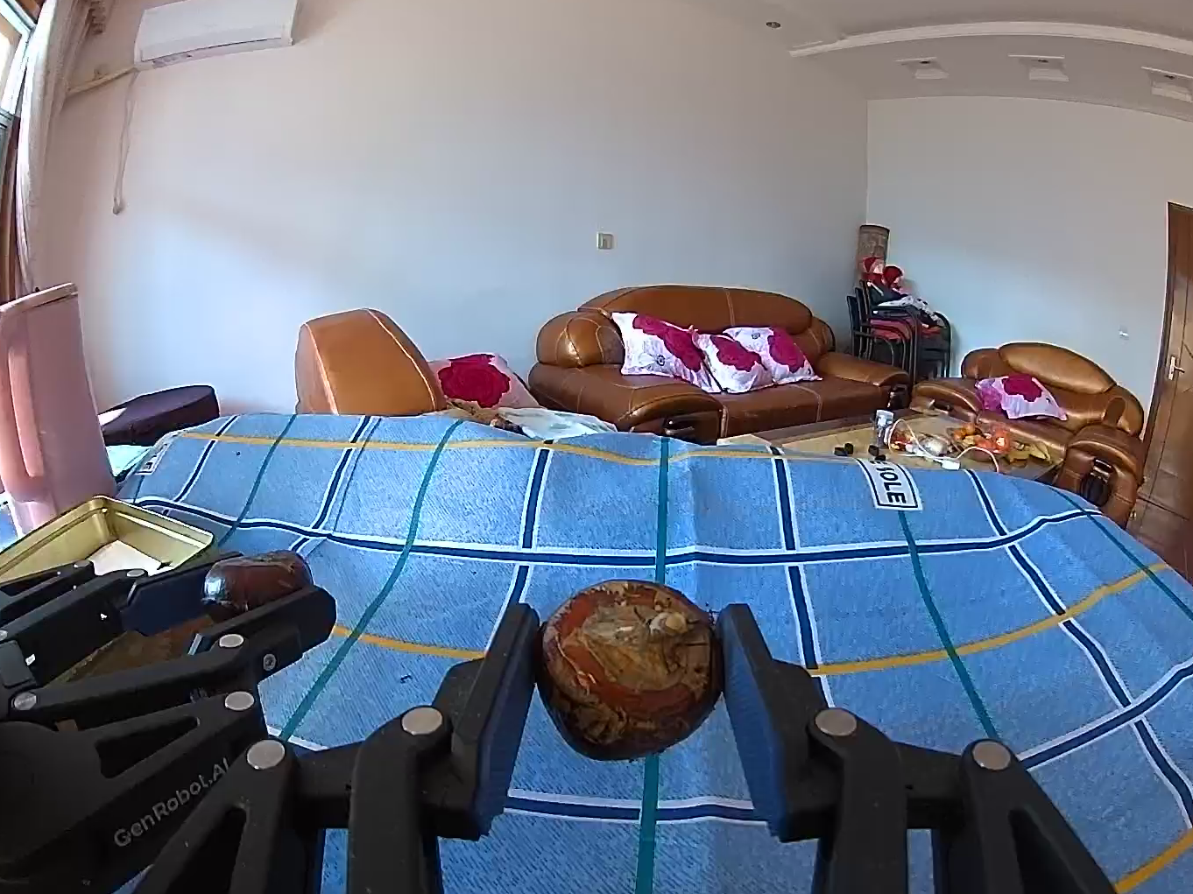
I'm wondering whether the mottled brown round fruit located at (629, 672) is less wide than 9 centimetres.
Yes
